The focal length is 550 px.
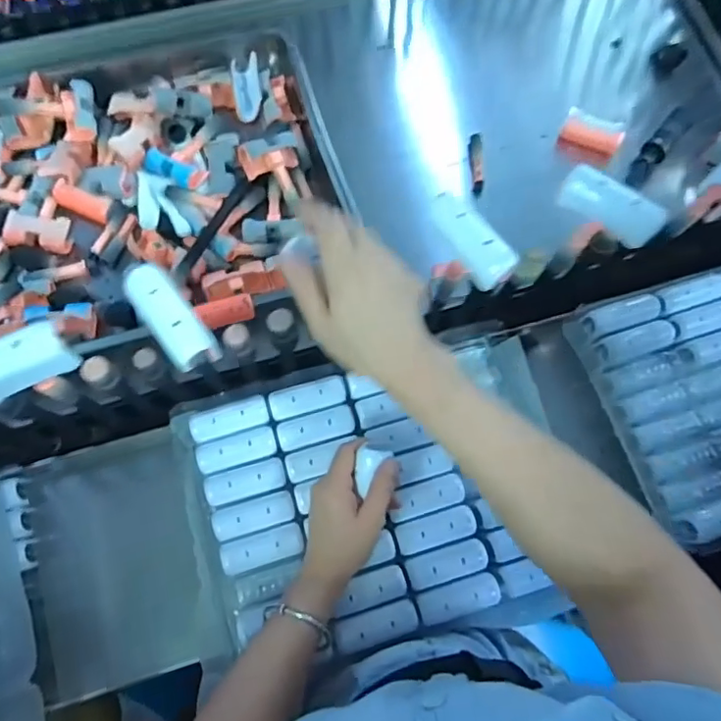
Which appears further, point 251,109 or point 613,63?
point 613,63

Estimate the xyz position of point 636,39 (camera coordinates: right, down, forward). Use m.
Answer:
(0.465, -0.540, 0.975)

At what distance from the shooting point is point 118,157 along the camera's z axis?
66.8cm

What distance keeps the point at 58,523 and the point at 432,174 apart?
1.048 meters

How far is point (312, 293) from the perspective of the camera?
365 millimetres

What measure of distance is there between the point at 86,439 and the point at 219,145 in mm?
391

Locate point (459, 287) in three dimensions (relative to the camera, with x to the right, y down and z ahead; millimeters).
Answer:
(89, -65, 507)

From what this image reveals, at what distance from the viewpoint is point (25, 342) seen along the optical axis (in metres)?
0.358

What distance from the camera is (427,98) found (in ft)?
3.919

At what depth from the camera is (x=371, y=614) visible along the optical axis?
0.480 metres

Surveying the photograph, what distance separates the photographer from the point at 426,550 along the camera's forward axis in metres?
0.506

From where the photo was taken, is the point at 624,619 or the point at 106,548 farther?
the point at 106,548

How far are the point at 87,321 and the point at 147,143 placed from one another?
23.3 centimetres

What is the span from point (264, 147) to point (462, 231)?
0.358 metres

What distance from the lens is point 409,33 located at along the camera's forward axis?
1.093 metres

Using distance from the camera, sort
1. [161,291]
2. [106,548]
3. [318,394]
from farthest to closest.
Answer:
[106,548], [318,394], [161,291]

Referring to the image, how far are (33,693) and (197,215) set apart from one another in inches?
20.80

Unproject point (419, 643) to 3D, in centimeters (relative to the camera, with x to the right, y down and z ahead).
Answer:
(5.0, 24.2, 45.7)

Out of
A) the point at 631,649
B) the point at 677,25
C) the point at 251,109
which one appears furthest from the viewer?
the point at 677,25

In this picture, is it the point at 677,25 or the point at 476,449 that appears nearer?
the point at 476,449

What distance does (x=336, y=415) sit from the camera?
0.544 m

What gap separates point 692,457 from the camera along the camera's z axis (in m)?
0.552

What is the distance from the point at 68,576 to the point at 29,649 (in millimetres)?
148
